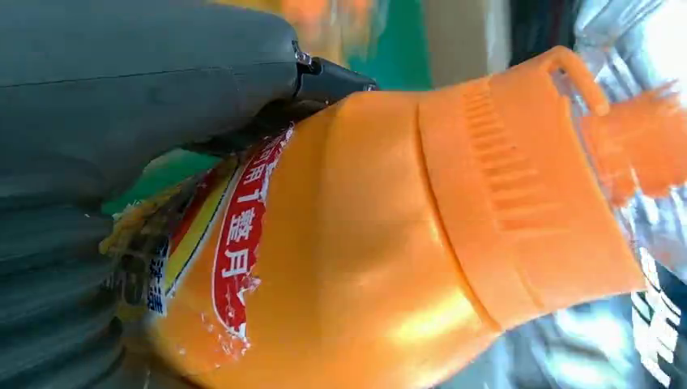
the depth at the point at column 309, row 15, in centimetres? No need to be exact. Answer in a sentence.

From the lens, the point at column 309, row 15 is about 40 cm away.

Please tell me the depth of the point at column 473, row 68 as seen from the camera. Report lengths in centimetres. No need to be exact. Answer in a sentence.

The range from the camera to the point at column 473, row 68 is 66 cm.

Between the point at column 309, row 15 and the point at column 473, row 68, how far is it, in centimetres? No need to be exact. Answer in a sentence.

The point at column 309, row 15 lies at a distance from the point at column 473, row 68 of about 39 cm.

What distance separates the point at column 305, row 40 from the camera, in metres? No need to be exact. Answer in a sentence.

Seen from the camera, the point at column 305, row 40 lies at a depth of 0.40 m.

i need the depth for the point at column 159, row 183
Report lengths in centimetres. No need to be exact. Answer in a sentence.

The point at column 159, row 183 is at a depth of 27 cm.

